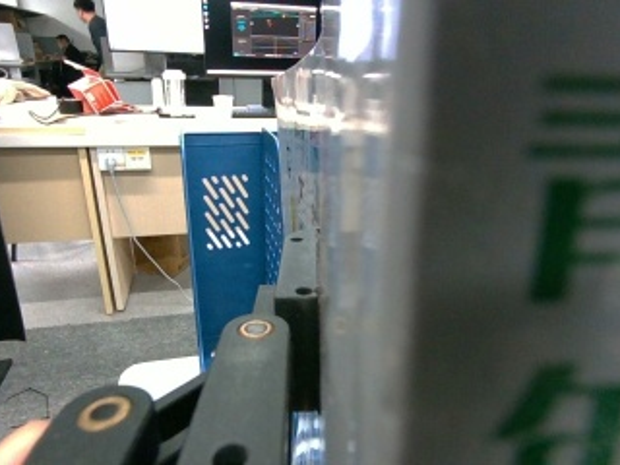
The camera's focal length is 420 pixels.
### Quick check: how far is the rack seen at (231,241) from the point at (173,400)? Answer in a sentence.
It's about 41 centimetres.

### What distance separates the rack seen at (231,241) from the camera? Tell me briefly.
About 48 centimetres.

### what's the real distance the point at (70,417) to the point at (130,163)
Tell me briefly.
approx 155 centimetres

